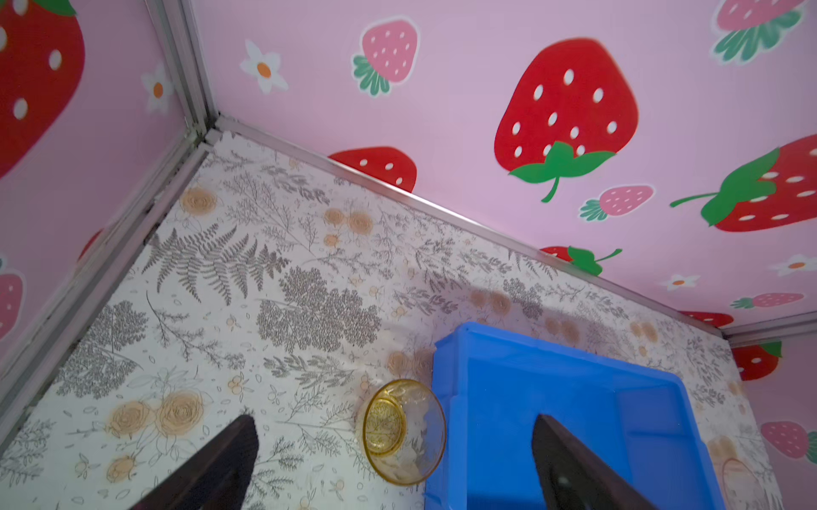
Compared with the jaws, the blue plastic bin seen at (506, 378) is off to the right.
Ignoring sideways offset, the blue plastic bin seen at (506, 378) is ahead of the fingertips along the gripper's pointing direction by 24 cm.
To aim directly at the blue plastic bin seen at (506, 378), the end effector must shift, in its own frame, down.
